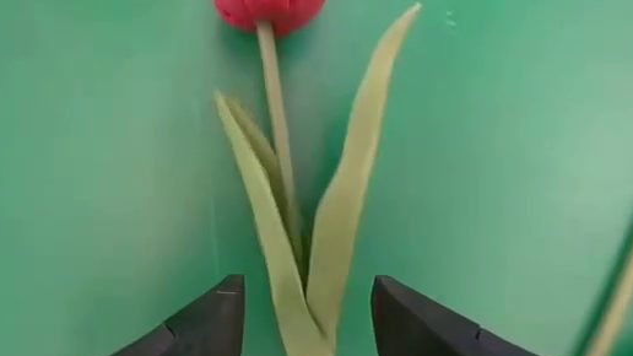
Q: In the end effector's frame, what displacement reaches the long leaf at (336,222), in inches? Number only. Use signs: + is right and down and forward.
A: 0.3, -0.6, 0.5
